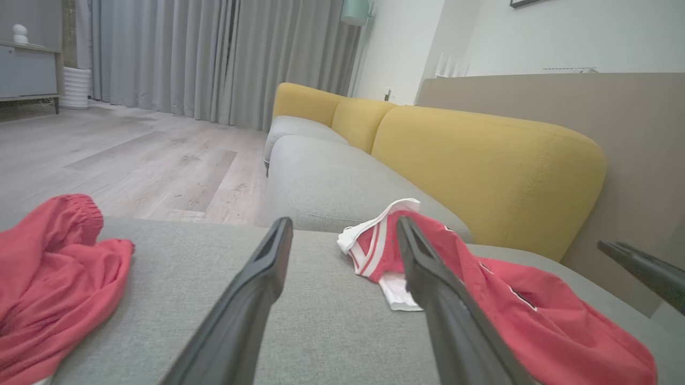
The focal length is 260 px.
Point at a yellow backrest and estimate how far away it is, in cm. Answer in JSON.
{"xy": [512, 171], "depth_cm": 73.2}
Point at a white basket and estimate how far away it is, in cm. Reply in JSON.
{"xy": [77, 76], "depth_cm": 218.5}
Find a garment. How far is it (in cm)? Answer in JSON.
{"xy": [62, 270], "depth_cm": 18.9}
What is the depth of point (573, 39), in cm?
113.9
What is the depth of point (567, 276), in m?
0.522
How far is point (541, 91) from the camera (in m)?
0.998
